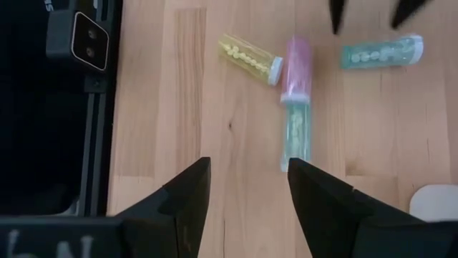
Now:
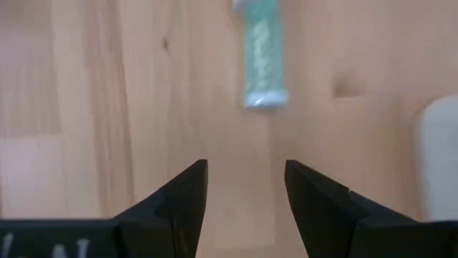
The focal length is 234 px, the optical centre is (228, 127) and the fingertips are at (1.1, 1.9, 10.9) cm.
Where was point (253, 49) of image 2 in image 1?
[290, 129]
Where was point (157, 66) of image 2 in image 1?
[223, 139]
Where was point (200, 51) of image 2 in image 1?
[253, 130]
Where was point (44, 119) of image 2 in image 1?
[144, 165]
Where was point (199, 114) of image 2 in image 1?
[249, 173]
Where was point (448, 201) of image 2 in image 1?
out of view
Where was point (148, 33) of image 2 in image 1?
[219, 117]
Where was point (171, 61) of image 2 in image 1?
[233, 136]
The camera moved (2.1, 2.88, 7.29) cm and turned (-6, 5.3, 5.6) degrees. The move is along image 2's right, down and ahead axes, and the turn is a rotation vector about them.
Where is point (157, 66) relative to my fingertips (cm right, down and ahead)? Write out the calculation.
In image 1: (223, 139)
Lens distortion: small
Corrected for the turn = (223, 139) rotated by (6, -5.3, -5.6) degrees = (201, 116)
Parallax in y = 116 - 66 = 50 px
Pixels from centre = 116 - 127 = -11 px
Depth = (focal length × move down - pixels from centre × move ahead) / parallax = (234 × 2.88 - (-11) × 7.29) / 50 = (673.92 - (-80.19)) / 50 = 754.11 / 50 = 15.1 cm
Right of the camera = (x - centre x) × depth / focal length = (157 - 228) × 15.1 / 234 = -4.6 cm
Down from the camera = (y - centre y) × depth / focal length = (66 - 127) × 15.1 / 234 = -3.9 cm
From the fingertips = (right, down, depth) - fingertips = (-4.6, -3.9, 15.1) - (1.1, 1.9, 10.9) = (-5.7, -5.8, 4.2) cm
Between the fingers? no
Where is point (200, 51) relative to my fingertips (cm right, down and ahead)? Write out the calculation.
In image 1: (253, 130)
Lens distortion: small
Corrected for the turn = (253, 130) rotated by (6, -5.3, -5.6) degrees = (230, 104)
Parallax in y = 104 - 51 = 53 px
Pixels from centre = 104 - 127 = -23 px
Depth = (focal length × move down - pixels from centre × move ahead) / parallax = (234 × 2.88 - (-23) × 7.29) / 53 = (673.92 - (-167.67)) / 53 = 841.59 / 53 = 15.9 cm
Right of the camera = (x - centre x) × depth / focal length = (200 - 228) × 15.9 / 234 = -1.9 cm
Down from the camera = (y - centre y) × depth / focal length = (51 - 127) × 15.9 / 234 = -5.2 cm
From the fingertips = (right, down, depth) - fingertips = (-1.9, -5.2, 15.9) - (1.1, 1.9, 10.9) = (-3.0, -7.1, 5.0) cm
Between the fingers? no
